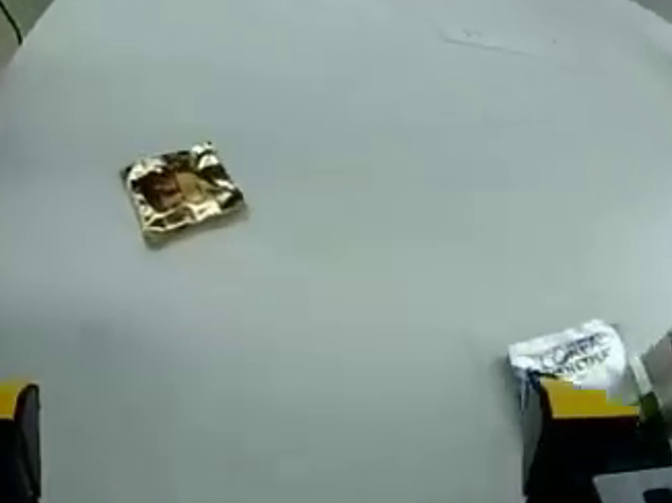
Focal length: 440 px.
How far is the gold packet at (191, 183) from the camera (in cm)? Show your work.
True size: about 6.2 cm
Edges: (134, 206), (226, 170)
Size in the image = sqrt((226 - 134)^2 + (206 - 170)^2) = 99 px
Depth = focal length * true size / size in the image = 440 * 6.2 / 99 = 27.6 cm
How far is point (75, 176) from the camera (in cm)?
25.9
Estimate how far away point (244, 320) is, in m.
0.212
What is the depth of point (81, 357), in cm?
18.6
